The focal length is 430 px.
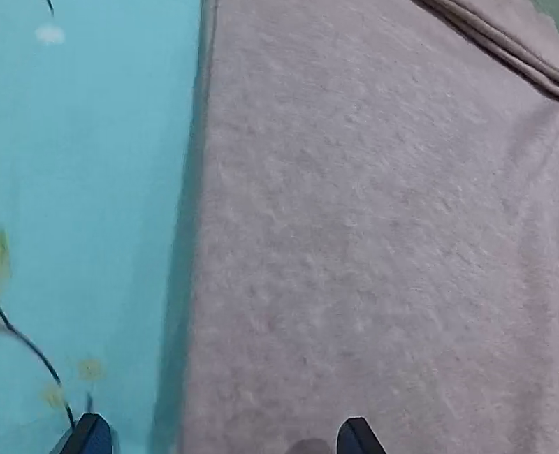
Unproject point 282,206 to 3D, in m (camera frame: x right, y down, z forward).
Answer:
(0.001, -0.007, 0.149)

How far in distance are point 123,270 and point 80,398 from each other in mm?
38

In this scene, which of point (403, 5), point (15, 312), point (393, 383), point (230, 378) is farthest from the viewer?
point (403, 5)

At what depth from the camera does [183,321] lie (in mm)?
117

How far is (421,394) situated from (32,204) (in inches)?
5.77

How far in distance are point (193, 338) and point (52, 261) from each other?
1.78 inches

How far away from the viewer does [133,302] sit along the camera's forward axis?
113 mm

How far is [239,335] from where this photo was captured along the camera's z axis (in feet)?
0.40

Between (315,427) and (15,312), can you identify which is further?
(315,427)

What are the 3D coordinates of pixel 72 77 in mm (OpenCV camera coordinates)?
(-70, -56, 135)

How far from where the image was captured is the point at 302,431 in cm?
11.9

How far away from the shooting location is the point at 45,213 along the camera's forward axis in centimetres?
11.1

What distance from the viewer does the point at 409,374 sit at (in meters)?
0.15

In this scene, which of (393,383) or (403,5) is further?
(403,5)

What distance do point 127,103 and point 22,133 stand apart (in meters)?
0.04

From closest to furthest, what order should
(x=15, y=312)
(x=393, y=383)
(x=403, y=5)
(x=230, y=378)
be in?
1. (x=15, y=312)
2. (x=230, y=378)
3. (x=393, y=383)
4. (x=403, y=5)

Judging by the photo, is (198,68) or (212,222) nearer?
(212,222)

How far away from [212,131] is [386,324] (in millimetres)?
92

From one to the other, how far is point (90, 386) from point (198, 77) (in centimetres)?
12.0

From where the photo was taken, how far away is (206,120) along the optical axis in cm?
15.2

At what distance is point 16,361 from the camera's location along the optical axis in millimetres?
90

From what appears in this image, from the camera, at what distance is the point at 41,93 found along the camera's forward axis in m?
0.13

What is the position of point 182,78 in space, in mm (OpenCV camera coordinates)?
(-35, -58, 157)
